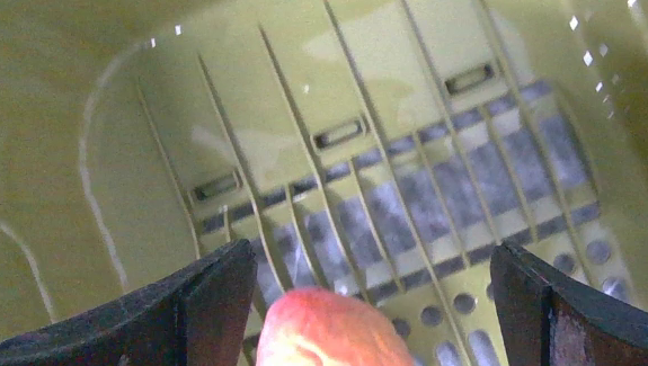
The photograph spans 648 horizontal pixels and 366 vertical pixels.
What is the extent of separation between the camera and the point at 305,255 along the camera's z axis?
0.231m

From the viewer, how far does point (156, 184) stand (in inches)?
9.56

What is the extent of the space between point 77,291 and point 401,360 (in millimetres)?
126

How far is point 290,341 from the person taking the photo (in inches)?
6.76

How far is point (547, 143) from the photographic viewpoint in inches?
8.15

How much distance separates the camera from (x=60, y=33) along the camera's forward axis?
7.89 inches

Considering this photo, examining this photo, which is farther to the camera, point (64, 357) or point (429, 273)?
point (429, 273)

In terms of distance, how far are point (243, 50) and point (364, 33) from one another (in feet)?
0.185

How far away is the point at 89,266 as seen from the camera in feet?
0.688

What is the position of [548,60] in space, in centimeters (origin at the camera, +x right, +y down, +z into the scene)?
(10.0, -5.5, 20.6)

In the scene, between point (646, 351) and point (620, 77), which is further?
point (620, 77)

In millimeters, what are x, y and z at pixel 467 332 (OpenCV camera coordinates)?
(66, 69, 216)

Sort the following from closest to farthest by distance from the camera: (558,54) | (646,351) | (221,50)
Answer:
(646,351)
(558,54)
(221,50)

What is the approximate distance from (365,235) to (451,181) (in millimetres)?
46

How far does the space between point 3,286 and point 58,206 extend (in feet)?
0.133

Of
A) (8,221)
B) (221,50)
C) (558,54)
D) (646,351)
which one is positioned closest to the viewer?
(646,351)

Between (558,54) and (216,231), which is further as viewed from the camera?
(216,231)

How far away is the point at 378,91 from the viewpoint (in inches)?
8.72

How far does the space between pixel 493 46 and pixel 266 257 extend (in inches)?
5.53

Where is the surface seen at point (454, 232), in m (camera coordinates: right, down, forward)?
(0.060, 0.023, 0.217)

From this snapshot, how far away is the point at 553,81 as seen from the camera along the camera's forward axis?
0.206 metres

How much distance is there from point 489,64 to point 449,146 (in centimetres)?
4.1

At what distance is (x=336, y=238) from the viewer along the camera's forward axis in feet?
0.748
